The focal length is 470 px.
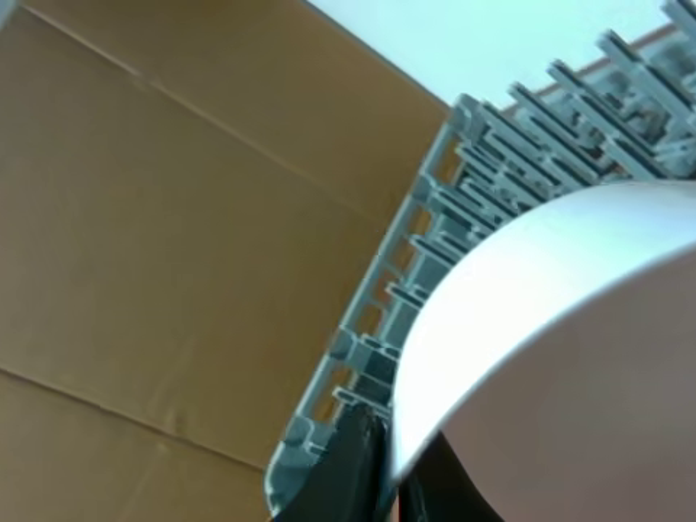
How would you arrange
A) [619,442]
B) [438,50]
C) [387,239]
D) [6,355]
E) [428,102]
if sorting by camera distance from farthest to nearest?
[428,102], [438,50], [6,355], [387,239], [619,442]

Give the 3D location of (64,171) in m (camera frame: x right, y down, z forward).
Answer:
(-0.334, -0.106, 0.578)

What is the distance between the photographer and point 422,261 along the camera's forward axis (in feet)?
1.622

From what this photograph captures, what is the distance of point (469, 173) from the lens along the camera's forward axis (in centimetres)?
51.9

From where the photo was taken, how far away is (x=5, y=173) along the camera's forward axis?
1.841 feet

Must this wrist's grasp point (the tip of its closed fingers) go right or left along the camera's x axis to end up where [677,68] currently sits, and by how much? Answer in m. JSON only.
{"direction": "right", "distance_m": 0.240}

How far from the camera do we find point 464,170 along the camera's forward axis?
1.718 ft

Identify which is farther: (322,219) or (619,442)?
(322,219)

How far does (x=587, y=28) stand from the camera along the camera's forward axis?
18.81 inches

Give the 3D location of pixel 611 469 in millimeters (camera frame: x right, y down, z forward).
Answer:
(76, 60, 130)

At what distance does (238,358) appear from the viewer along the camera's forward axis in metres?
0.638

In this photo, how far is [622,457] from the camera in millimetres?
129

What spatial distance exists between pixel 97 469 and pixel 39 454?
0.065 meters

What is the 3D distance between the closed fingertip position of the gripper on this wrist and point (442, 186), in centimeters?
44.1

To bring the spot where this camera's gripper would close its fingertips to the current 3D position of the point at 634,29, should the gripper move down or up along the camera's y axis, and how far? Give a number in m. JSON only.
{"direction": "up", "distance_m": 0.267}

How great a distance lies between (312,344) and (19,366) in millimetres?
345

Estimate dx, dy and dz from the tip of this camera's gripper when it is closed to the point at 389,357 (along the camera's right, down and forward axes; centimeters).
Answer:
(3.7, 6.4, 38.1)

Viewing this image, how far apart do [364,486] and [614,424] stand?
0.099 meters

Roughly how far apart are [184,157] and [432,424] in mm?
610

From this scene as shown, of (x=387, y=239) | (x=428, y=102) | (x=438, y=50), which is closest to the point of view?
(x=387, y=239)

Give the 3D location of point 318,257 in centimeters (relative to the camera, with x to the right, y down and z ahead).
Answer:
(-4.0, -0.5, 67.0)

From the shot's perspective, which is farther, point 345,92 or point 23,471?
point 345,92

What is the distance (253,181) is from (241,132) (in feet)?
0.219

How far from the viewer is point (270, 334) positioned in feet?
2.135

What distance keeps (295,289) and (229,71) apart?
0.302m

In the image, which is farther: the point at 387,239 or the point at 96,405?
the point at 96,405

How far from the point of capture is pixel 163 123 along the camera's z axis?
610 mm
